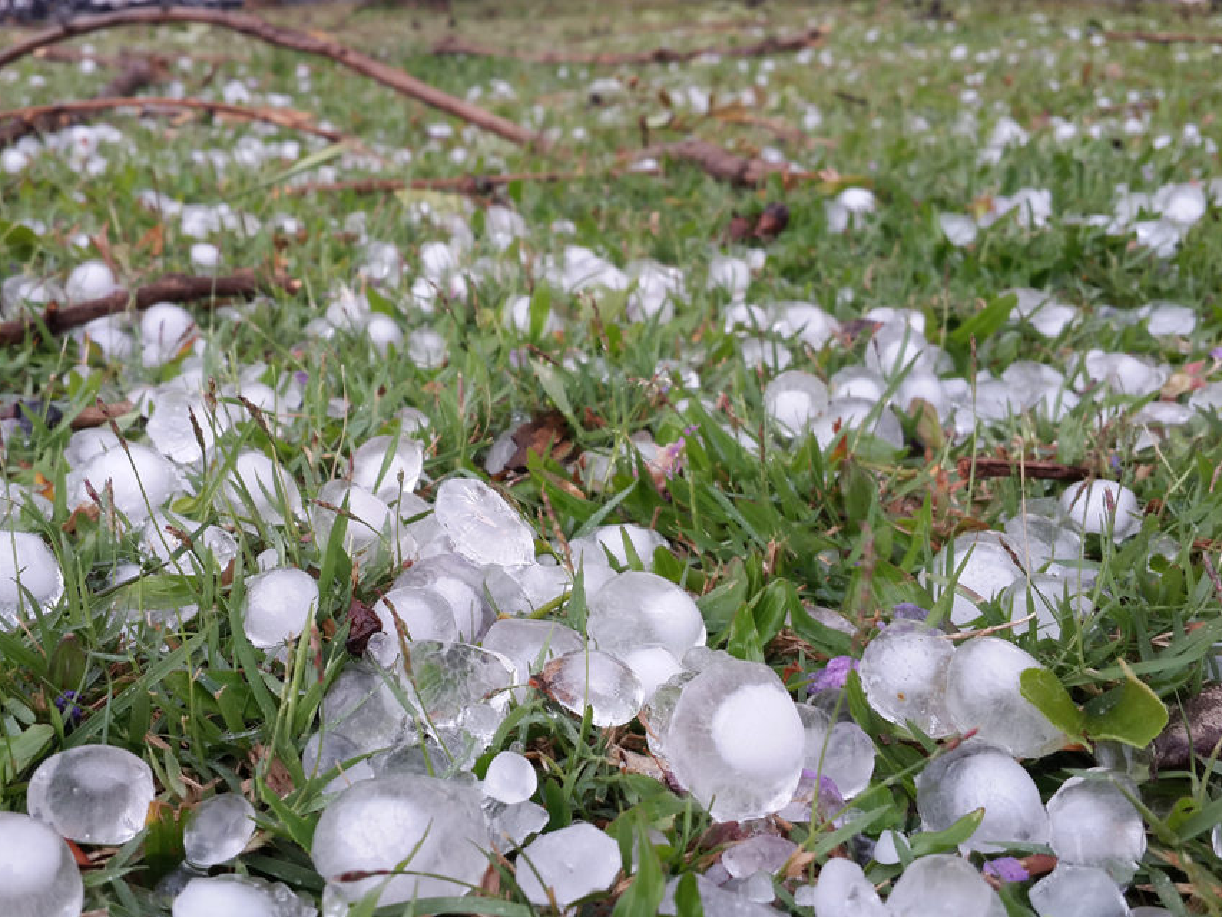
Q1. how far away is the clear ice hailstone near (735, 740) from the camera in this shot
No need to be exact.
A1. 231 mm, roughly.

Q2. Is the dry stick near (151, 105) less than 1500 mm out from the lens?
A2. Yes.

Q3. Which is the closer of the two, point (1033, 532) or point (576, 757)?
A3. It's point (576, 757).

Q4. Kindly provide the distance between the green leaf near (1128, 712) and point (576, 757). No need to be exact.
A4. Around 99 mm, point to point.

